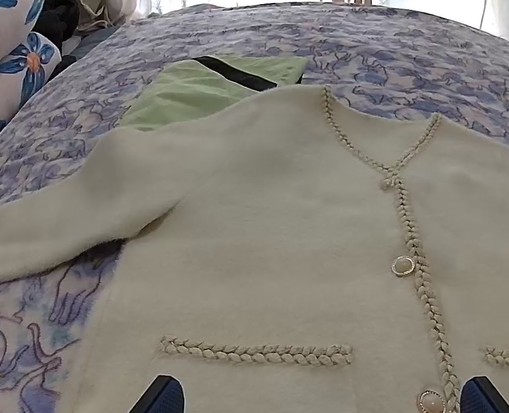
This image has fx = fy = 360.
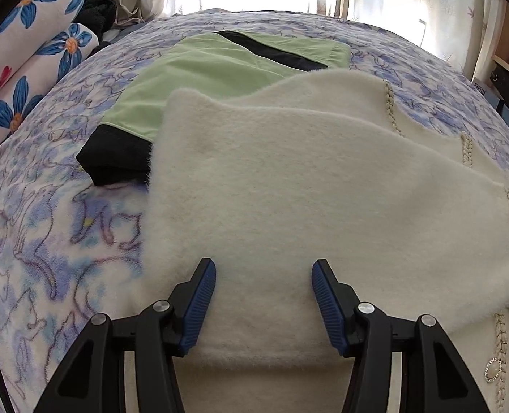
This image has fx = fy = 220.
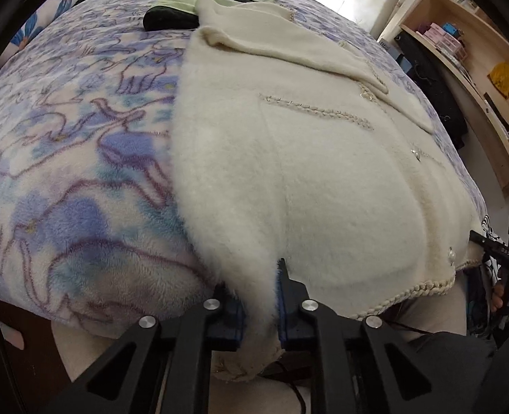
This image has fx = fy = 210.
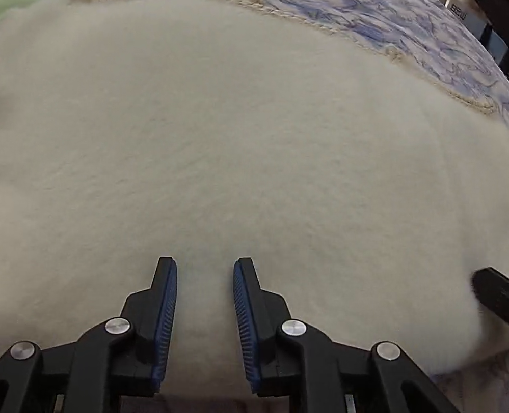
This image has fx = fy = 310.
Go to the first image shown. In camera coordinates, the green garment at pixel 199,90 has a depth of 55.5 cm.
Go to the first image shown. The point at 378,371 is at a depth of 21.6 cm.
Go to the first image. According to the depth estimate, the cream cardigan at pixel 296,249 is 33.2 cm from the camera.
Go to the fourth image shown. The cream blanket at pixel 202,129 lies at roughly 15.0 cm from the camera.
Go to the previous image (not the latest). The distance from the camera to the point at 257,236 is 10.3 cm.
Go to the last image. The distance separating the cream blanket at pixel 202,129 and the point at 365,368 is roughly 12.6 cm.
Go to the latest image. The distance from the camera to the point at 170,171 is 13.5 cm.
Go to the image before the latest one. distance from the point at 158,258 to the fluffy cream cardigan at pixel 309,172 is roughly 11.2 cm
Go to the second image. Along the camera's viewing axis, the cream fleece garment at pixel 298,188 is 13.9 cm out.
